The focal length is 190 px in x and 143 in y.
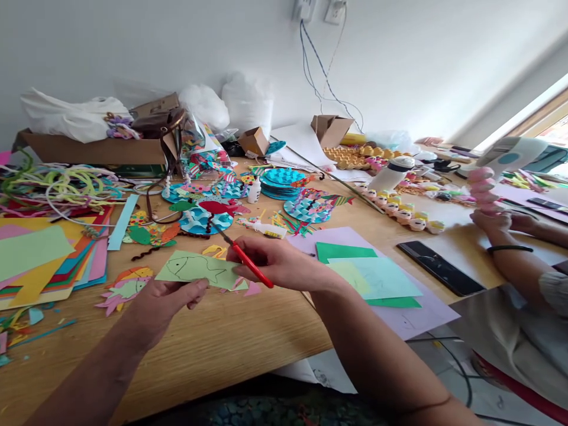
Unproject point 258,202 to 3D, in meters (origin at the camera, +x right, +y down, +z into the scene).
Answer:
(-0.083, -0.045, 0.586)

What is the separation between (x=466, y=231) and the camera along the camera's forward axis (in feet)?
2.398

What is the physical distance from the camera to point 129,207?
41.7 cm

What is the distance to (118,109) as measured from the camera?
43.7 centimetres

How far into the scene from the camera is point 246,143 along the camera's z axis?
0.822m

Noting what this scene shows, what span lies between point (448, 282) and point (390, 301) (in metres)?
0.181

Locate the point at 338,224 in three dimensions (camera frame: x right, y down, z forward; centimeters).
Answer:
(15.0, 4.5, 57.4)

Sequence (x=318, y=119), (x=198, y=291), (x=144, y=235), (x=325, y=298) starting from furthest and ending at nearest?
1. (x=318, y=119)
2. (x=144, y=235)
3. (x=325, y=298)
4. (x=198, y=291)

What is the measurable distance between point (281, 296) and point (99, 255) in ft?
1.226

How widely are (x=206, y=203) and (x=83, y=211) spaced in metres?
0.323

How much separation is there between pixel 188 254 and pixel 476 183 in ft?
2.798

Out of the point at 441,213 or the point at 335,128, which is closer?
the point at 441,213

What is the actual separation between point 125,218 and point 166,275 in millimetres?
344

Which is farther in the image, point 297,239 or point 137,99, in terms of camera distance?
point 137,99

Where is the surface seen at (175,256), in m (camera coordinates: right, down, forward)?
(-0.116, 0.062, 0.181)

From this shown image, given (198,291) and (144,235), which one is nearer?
(198,291)

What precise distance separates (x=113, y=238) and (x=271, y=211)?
401 mm

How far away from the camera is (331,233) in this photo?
0.525m

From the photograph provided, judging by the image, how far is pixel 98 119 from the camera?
0.369 metres

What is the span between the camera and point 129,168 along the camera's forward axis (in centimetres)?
50.4

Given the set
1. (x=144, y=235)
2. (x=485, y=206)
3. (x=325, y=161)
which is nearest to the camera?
(x=144, y=235)

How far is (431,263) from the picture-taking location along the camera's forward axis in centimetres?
52.5

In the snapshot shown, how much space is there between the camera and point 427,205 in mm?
843
